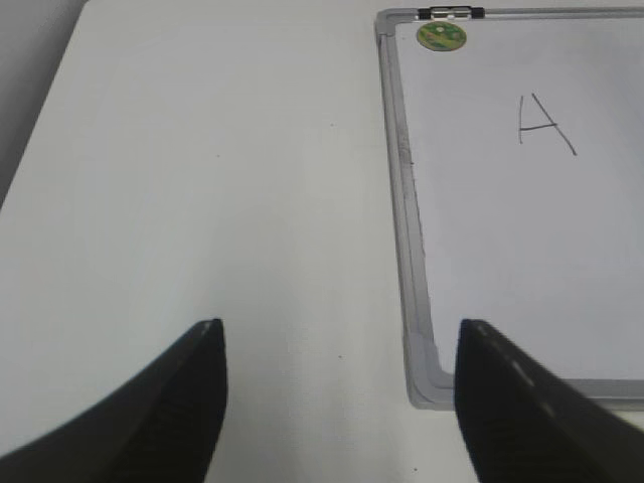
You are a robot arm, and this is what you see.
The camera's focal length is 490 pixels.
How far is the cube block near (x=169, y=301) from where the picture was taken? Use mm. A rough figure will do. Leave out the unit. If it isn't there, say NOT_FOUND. NOT_FOUND
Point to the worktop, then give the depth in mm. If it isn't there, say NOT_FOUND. (x=201, y=180), 478 mm
